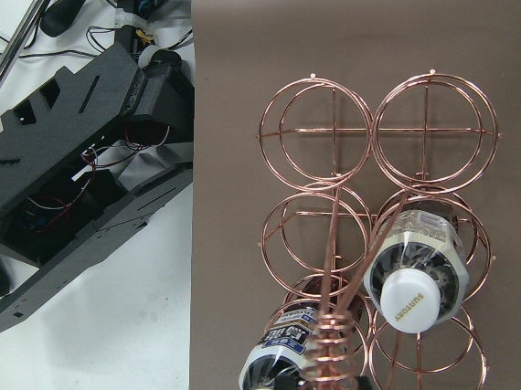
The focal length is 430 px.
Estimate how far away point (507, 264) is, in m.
0.413
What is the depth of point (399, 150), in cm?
42.7
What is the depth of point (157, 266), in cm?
60.7
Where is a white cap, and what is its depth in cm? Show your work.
Position in the image: (411, 294)
Edges: (380, 300), (440, 300)
Span in the image = 440 - 380 = 60 px
True span ≈ 3.4 cm
Distance from the camera = focal length * true span / span in the image = 430 * 3.4 / 60 = 24.4 cm
